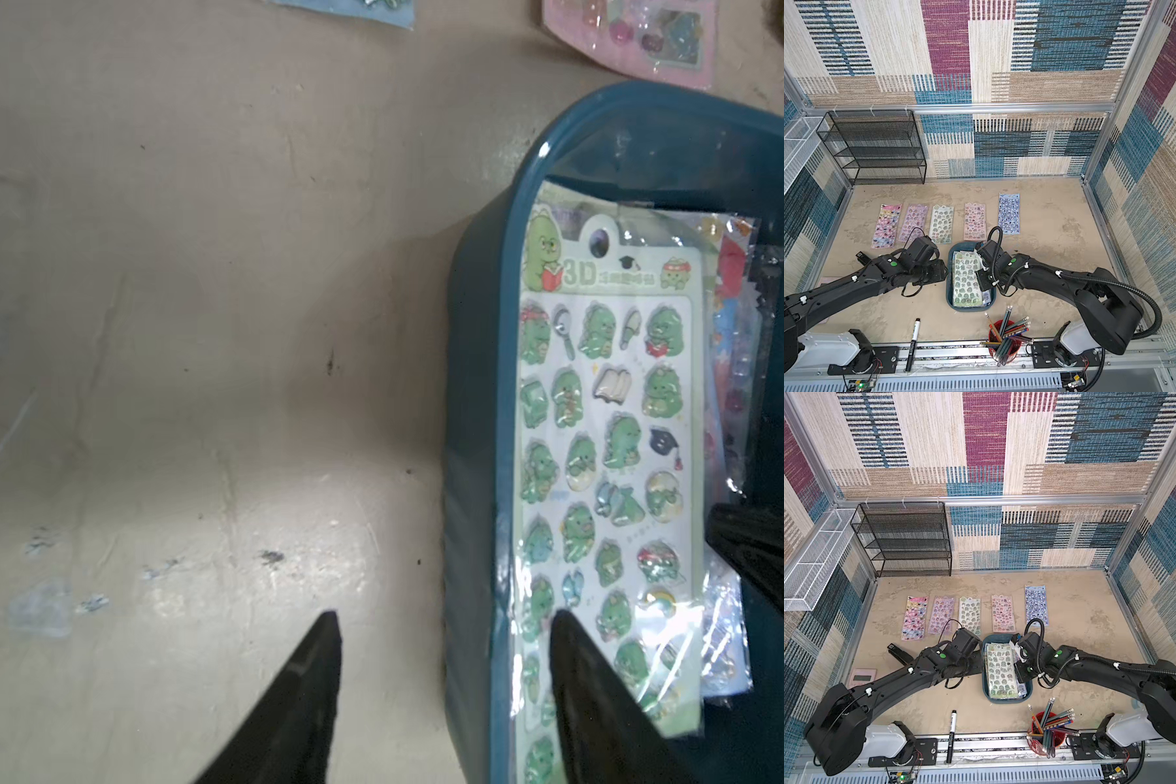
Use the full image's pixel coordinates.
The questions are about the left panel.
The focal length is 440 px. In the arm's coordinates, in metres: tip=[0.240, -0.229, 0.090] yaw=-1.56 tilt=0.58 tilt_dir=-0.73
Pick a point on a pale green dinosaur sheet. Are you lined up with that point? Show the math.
Pale green dinosaur sheet: at (602, 442)
Where the gripper would land: (369, 515)
Gap right in the picture ≈ 0.085 m
Gap up in the picture ≈ 0.023 m
Picture right, in the arm's axes = (cos(yaw), sin(yaw)) = (cos(-1.56), sin(-1.56)) = (0.011, -1.000)
Picture up, in the arm's axes = (-sin(yaw), cos(yaw)) = (1.000, 0.011)
Move = gap right · picture right + gap up · picture up = 0.085 · (0.011, -1.000) + 0.023 · (1.000, 0.011) = (0.024, -0.085) m
Target = tip + move = (0.240, -0.229) + (0.024, -0.085) = (0.264, -0.314) m
Distance to move = √(0.024² + (-0.085)²) = 0.088 m
Lined up (within 0.02 m)? 0.088 ≥ 0.02, so no
